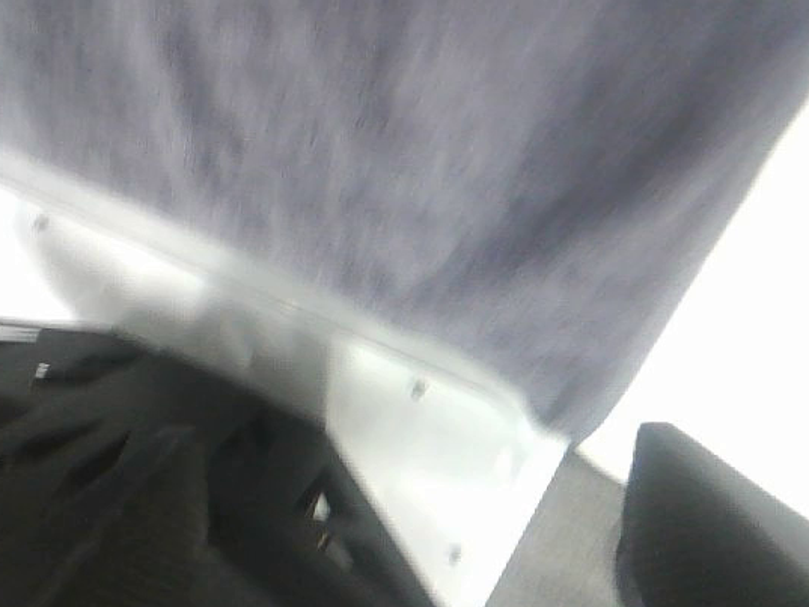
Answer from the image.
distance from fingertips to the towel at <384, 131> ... 0.104 m
